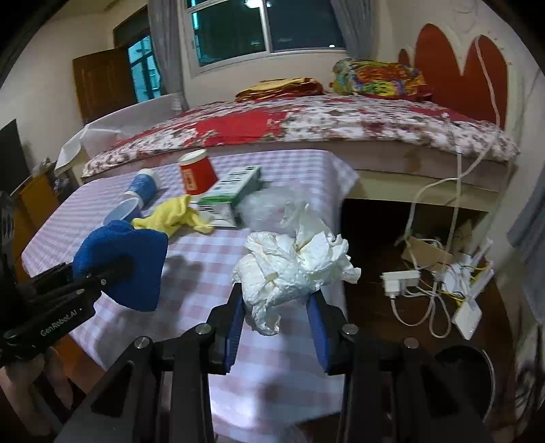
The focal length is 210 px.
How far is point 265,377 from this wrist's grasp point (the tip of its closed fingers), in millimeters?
72

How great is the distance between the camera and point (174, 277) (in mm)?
228

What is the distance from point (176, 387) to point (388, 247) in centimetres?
87.5

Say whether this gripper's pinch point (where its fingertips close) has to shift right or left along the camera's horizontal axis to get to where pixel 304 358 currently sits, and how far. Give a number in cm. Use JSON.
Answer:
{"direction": "right", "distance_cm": 2.2}

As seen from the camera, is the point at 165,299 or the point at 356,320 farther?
the point at 356,320

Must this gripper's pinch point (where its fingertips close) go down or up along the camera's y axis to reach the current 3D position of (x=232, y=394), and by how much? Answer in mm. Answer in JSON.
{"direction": "down", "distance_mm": 85}

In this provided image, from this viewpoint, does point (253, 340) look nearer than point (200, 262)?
Yes

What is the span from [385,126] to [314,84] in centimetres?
69.7

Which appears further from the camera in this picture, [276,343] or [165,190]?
[165,190]

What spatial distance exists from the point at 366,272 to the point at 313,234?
67.9 cm

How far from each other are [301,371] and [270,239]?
10.7 centimetres

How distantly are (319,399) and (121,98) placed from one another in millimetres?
3227

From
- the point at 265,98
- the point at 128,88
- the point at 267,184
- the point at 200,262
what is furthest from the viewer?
the point at 128,88

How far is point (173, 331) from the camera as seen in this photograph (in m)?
0.17

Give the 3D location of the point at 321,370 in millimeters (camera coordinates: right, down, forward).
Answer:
(39, 114, 146)

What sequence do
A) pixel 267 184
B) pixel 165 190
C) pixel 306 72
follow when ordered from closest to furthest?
pixel 267 184
pixel 165 190
pixel 306 72

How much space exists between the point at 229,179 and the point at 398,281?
60.5 cm

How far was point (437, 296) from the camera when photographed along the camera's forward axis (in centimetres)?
55.0

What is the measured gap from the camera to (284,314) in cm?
17.3

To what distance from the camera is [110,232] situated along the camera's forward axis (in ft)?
0.46

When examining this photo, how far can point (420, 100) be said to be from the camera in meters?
0.81

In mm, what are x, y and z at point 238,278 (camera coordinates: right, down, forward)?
(-21, 25, 118)

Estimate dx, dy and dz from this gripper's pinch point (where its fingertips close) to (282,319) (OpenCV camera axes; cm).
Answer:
(0.5, 3.6, 4.0)

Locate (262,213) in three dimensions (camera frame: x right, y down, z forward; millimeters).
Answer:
(-14, -23, 231)

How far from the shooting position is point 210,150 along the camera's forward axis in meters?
0.56

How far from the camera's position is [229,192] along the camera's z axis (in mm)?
271

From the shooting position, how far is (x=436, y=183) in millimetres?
474
